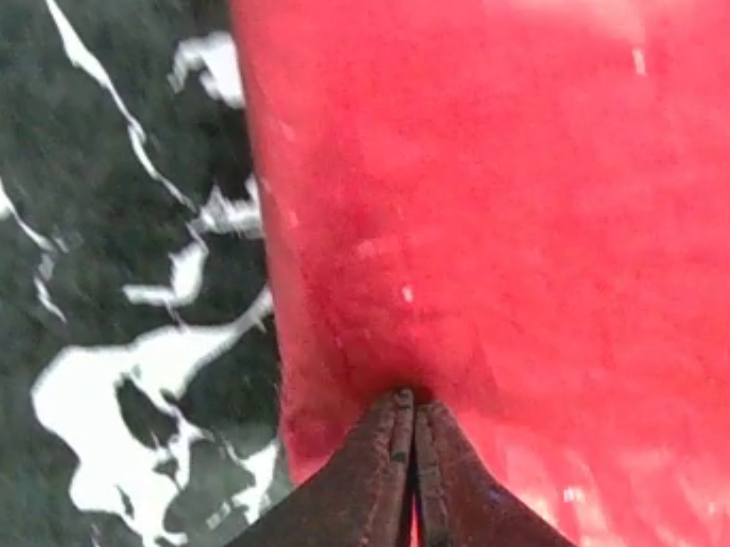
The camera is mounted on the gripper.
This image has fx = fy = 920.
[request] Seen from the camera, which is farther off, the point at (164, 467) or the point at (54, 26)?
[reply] The point at (164, 467)
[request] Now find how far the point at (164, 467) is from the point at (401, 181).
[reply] 6.2 cm
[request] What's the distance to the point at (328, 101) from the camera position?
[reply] 13.6 cm
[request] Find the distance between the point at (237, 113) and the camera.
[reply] 13.4 cm
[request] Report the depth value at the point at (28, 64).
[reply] 12.8 cm
